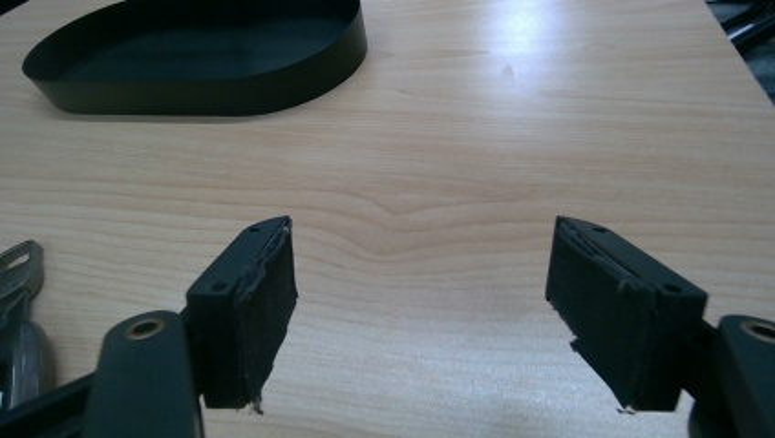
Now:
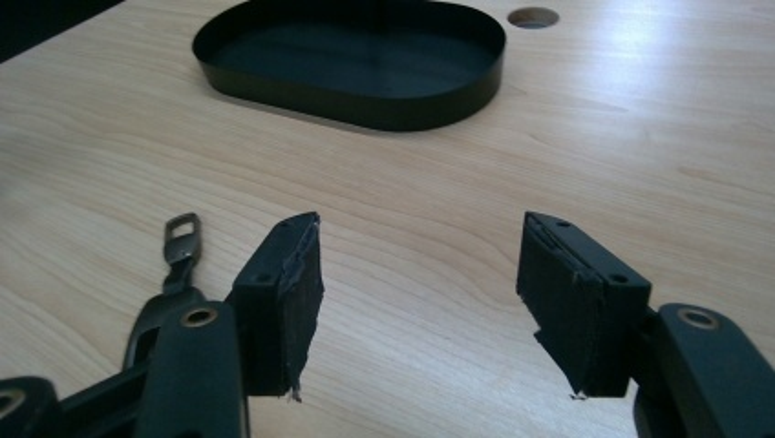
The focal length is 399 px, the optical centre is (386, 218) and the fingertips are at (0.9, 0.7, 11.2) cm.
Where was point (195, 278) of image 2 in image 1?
[34, 310]
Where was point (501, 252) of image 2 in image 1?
[378, 205]
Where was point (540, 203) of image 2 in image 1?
[414, 150]
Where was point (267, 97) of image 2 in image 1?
[119, 106]
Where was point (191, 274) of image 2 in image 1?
[26, 307]
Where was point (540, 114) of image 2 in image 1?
[407, 70]
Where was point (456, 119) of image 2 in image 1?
[324, 90]
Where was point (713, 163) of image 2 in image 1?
[569, 82]
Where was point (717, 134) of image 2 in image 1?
[569, 57]
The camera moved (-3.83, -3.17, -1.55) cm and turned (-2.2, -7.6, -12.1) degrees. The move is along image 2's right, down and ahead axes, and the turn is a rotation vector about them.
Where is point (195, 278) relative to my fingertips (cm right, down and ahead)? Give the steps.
Match in image 1: (34, 310)
Lens distortion: small
With the camera's turn undone = (34, 310) rotated by (2.2, 7.6, 12.1) degrees = (111, 223)
Shift in x = 111 - 195 = -84 px
Pixels from centre = 111 - 386 = -275 px
Depth = (focal length · move right - pixels from centre · move ahead) / shift = (399 · (-3.83) - (-275) · (-1.55)) / (-84) = (-1528.17 - 426.25) / (-84) = -1954.42 / (-84) = 23.3 cm
Right of the camera = (x - centre x) · depth / focal length = (195 - 386) · 23.3 / 399 = -11.2 cm
Down from the camera = (y - centre y) · depth / focal length = (278 - 218) · 23.3 / 399 = 3.5 cm
From the fingertips = (right, down, depth) - fingertips = (-11.2, 3.5, 23.3) - (0.9, 0.7, 11.2) = (-12.1, 2.8, 12.1) cm
If I closed now, would that point be between the fingertips? no
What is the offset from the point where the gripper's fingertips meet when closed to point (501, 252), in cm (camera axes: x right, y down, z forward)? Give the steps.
Match in image 1: (378, 205)
Lens distortion: small
With the camera's turn undone = (378, 205) rotated by (2.2, 7.6, 12.1) degrees = (435, 194)
Shift in x = 435 - 501 = -66 px
Pixels from centre = 435 - 386 = 49 px
Depth = (focal length · move right - pixels from centre · move ahead) / shift = (399 · (-3.83) - 49 · (-1.55)) / (-66) = (-1528.17 - (-75.95)) / (-66) = -1452.22 / (-66) = 22.0 cm
Right of the camera = (x - centre x) · depth / focal length = (501 - 386) · 22.0 / 399 = 6.3 cm
Down from the camera = (y - centre y) · depth / focal length = (252 - 218) · 22.0 / 399 = 1.9 cm
From the fingertips = (right, down, depth) - fingertips = (6.3, 1.9, 22.0) - (0.9, 0.7, 11.2) = (5.4, 1.2, 10.8) cm
If I closed now, would that point be between the fingertips? no
